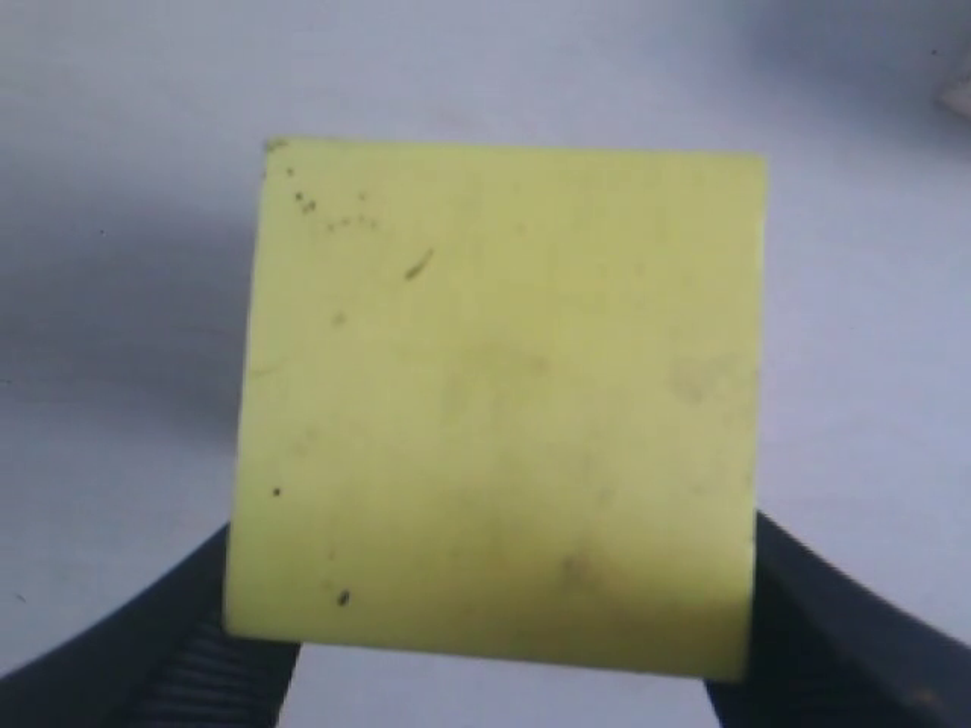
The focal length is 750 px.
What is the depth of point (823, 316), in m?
0.222
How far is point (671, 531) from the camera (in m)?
0.081
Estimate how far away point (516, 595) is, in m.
0.080
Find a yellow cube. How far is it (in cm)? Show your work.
Position in the image: (495, 404)
Edge pixels: (245, 377), (755, 418)
Apparent size = √((755 - 245)² + (418 - 377)²) = 512 px
True size ≈ 5.7 cm
Depth = focal length × true size / apparent size = 750 × 5.7 / 512 = 8.3 cm
